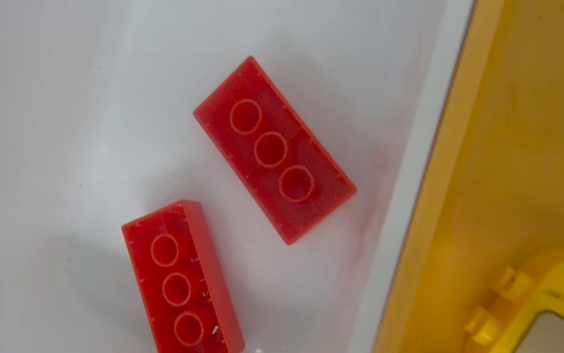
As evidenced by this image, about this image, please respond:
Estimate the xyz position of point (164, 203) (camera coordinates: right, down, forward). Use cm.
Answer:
(-5.7, 1.2, 20.7)

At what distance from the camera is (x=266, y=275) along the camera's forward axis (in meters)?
0.195

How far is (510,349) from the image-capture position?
0.480ft

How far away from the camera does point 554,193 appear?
0.178 m

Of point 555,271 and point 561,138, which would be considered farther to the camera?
point 561,138

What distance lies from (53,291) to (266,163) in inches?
4.77

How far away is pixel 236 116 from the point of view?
0.595ft

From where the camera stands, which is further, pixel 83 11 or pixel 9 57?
pixel 83 11

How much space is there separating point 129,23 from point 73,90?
0.042 m

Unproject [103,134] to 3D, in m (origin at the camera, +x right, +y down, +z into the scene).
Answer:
(-0.090, -0.020, 0.217)

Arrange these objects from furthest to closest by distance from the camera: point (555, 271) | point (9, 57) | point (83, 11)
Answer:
point (83, 11)
point (9, 57)
point (555, 271)

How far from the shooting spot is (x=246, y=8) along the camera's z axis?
0.207 metres

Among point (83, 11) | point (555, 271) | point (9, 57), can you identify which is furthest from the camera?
point (83, 11)

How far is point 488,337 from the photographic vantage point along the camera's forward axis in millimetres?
151

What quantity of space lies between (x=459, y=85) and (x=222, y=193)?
0.357 feet

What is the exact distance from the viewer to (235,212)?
20.0cm

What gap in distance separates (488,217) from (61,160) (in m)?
0.186

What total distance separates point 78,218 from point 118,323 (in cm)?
5.4

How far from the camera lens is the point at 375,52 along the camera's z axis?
0.635 feet

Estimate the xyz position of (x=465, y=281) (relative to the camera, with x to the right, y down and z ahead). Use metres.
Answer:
(0.066, 0.038, 0.180)

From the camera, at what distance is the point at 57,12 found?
0.189m

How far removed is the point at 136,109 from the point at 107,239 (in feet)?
0.202
